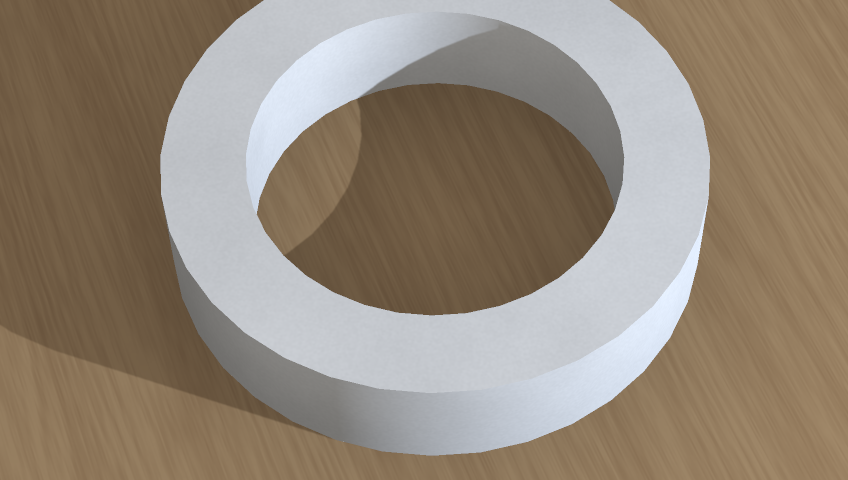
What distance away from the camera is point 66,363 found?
434 millimetres

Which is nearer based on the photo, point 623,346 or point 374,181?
point 623,346

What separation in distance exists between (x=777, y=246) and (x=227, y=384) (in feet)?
0.385

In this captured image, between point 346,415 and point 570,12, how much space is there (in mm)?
102

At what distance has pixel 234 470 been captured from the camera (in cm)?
42.0

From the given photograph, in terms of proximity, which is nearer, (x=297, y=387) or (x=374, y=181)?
(x=297, y=387)

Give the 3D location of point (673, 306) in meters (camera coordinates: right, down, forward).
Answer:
(0.049, 0.013, 0.425)

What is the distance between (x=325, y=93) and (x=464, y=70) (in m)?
0.031

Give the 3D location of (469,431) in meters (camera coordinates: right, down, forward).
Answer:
(0.009, 0.037, 0.414)

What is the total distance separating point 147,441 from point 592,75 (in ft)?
0.385

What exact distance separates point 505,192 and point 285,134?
49mm

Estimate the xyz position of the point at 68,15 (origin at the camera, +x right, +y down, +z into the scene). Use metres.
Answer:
(-0.080, -0.051, 0.486)

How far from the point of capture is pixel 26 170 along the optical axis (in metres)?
0.462

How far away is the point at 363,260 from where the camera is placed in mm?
447

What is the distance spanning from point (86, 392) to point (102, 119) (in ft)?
0.226

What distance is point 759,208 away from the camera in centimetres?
45.4

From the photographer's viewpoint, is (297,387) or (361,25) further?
(361,25)

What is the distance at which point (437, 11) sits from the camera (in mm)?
454

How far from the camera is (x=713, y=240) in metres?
0.449

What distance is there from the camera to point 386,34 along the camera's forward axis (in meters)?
0.458

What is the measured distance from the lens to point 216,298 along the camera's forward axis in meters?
0.414
